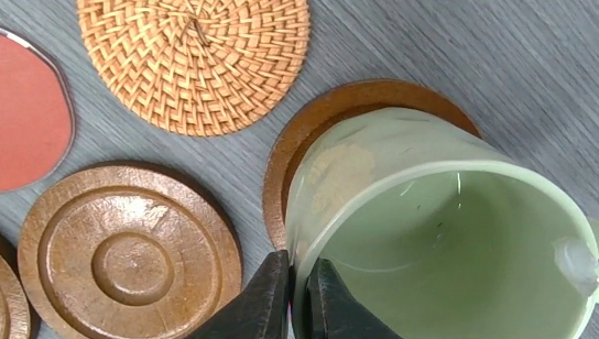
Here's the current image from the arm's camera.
Q: Which of these two is further from the camera: the spot at pixel (466,157), the spot at pixel (78,182)?
A: The spot at pixel (78,182).
Q: What's the range from the camera to the spot at pixel (105,44)?
A: 21.3cm.
Q: What's the camera depth reading for the spot at pixel (215,95)?
A: 21.7cm.
Q: What is the depth value of the spot at pixel (429,219)?
A: 20.6cm.
Q: So how far is the spot at pixel (28,265) from the spot at pixel (105,44)?
A: 11.5cm.
Q: Tell me how far it is between the spot at pixel (215,95) and the spot at pixel (78,182).
A: 7.6cm.
Q: The spot at pixel (54,283) is how far from the camera?
A: 23.7cm.
Q: The spot at pixel (28,265) is how far from the camera?
A: 23.3cm.
